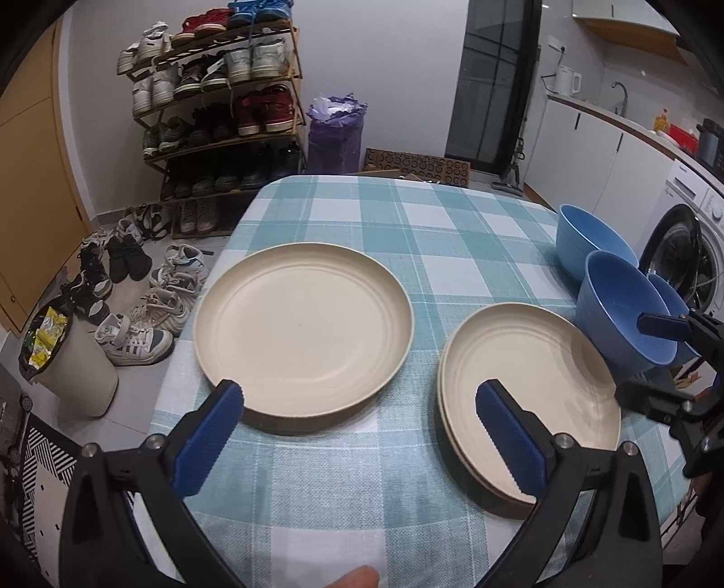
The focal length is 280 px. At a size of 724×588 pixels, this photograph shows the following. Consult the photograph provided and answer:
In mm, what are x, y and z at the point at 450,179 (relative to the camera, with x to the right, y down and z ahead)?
(412, -552, 1140)

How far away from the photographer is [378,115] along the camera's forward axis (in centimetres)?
97.6

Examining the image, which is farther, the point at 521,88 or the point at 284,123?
the point at 521,88

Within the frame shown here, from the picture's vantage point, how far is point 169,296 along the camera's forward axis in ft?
2.271

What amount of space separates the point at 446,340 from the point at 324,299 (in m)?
0.128

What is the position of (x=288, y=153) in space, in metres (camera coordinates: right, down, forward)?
(-0.283, -0.583, 0.968)

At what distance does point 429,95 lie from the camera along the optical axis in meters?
0.906

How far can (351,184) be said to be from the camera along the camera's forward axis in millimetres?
493

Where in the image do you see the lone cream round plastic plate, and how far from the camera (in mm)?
[303, 333], 248 mm

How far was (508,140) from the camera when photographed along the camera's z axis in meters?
1.557

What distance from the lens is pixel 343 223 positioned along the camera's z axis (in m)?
0.391

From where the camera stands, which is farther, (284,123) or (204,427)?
(284,123)

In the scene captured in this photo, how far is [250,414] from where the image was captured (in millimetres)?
192

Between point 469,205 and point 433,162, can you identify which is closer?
point 469,205

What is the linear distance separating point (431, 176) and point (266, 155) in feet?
2.355

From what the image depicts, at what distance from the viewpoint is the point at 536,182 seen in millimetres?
1623

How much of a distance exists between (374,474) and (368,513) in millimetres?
31

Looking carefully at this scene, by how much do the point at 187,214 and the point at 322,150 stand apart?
2.390 ft
